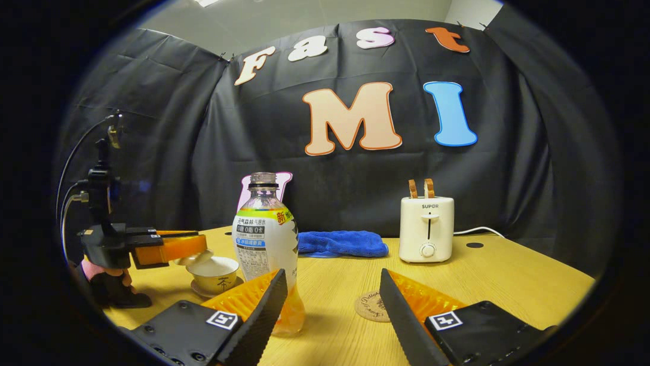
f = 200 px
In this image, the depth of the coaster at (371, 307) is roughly 21.7 centimeters.
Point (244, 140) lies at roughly 99.6 centimeters from the camera.
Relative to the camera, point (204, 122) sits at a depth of 115.3 centimeters.
